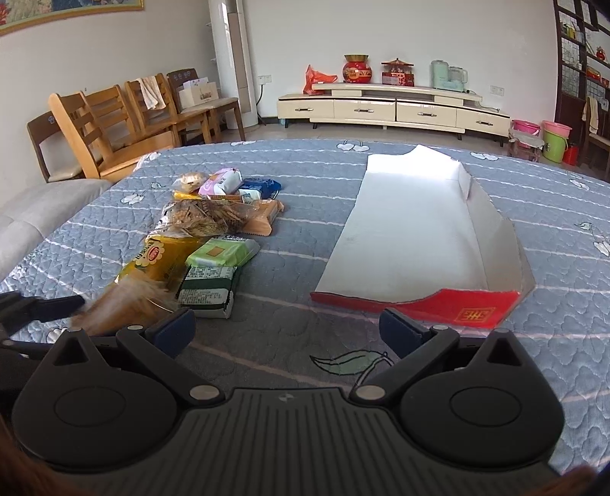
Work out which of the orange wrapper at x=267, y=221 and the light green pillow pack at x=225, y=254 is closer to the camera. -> Looks like the light green pillow pack.
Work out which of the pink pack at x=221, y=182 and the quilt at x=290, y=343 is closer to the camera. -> Looks like the quilt.
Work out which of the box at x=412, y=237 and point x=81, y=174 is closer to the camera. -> Looks like the box at x=412, y=237.
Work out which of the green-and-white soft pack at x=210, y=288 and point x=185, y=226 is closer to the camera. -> Looks like the green-and-white soft pack at x=210, y=288.
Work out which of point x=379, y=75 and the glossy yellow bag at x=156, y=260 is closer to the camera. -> Looks like the glossy yellow bag at x=156, y=260.
